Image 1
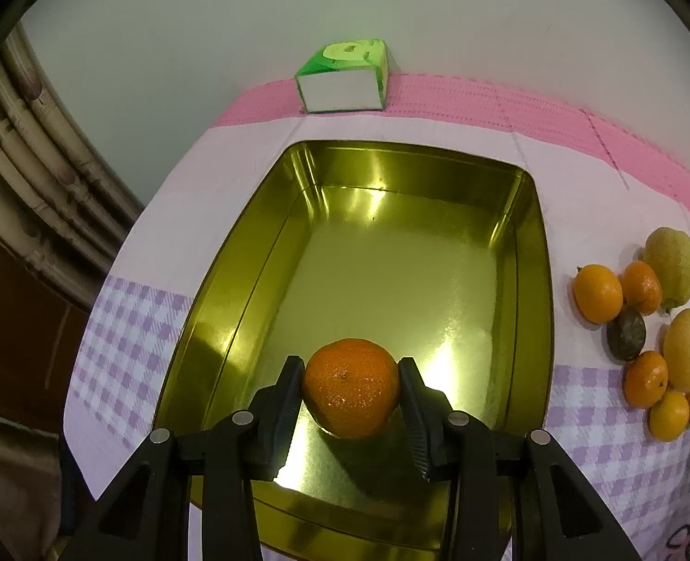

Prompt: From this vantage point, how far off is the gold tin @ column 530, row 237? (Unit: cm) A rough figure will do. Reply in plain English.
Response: Roughly 14 centimetres.

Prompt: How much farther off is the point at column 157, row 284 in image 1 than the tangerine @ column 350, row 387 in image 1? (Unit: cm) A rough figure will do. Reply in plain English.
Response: By about 11 centimetres.

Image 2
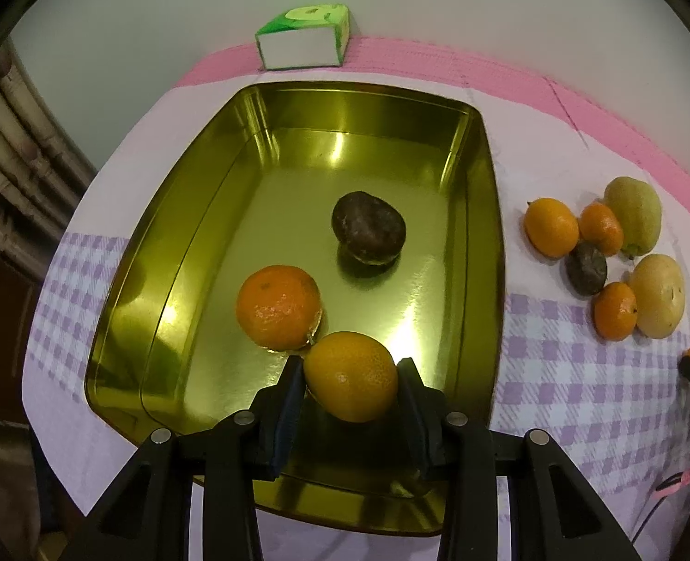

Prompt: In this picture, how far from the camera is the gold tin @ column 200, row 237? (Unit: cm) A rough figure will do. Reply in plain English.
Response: That's 17 centimetres.

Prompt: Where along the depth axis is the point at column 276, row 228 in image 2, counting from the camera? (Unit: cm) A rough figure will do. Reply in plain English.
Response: The depth is 17 centimetres.

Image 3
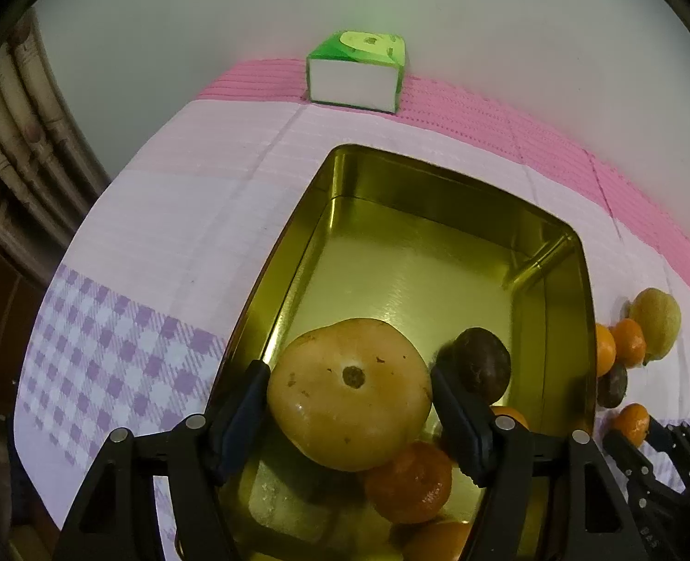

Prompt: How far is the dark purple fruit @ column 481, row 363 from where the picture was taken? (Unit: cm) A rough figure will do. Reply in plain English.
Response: That's 12 centimetres.

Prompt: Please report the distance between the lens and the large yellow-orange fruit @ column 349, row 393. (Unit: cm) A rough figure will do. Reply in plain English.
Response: Around 9 centimetres.

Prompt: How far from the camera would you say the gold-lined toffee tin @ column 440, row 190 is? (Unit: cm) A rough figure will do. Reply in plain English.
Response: Estimated at 17 centimetres.

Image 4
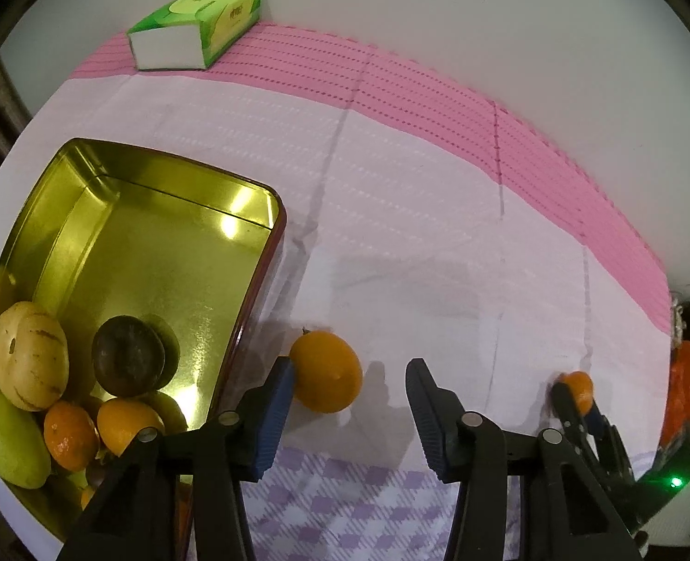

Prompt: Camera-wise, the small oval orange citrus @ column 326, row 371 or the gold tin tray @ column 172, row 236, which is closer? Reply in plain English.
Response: Should be the small oval orange citrus.

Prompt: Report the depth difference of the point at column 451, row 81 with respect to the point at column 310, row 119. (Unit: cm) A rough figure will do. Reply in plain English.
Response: Looks like 6 centimetres.

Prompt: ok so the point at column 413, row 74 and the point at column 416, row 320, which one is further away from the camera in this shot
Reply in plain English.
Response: The point at column 413, row 74 is further away.

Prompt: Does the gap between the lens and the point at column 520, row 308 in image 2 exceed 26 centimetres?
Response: No

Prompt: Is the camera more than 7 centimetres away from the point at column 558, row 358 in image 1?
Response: Yes

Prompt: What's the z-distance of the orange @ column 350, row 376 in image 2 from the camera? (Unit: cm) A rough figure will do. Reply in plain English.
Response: I'd say 10 centimetres.

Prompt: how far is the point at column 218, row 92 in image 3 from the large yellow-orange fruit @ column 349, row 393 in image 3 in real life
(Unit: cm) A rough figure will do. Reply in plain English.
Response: approx 38 centimetres

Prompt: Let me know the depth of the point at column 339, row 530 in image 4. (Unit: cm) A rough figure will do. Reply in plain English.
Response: Looks like 12 centimetres.

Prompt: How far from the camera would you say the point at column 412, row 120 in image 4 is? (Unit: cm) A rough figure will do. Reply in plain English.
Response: Roughly 22 centimetres from the viewpoint.

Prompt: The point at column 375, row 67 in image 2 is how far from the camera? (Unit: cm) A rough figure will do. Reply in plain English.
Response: 26 centimetres from the camera.

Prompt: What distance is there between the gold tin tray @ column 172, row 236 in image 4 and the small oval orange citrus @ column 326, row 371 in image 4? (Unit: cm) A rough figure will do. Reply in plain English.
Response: 12 centimetres or so.

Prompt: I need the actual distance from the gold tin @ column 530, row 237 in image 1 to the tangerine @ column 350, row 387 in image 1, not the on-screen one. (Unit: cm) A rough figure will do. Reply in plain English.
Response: I get 14 centimetres.

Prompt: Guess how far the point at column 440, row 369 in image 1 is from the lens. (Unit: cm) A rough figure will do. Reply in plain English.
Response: I'd say 15 centimetres.

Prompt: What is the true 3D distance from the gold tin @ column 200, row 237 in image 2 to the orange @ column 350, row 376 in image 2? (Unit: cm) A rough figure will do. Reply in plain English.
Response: Around 13 centimetres, point to point.

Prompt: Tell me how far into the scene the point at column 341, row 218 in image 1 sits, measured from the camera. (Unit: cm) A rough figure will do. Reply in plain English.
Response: 21 centimetres.

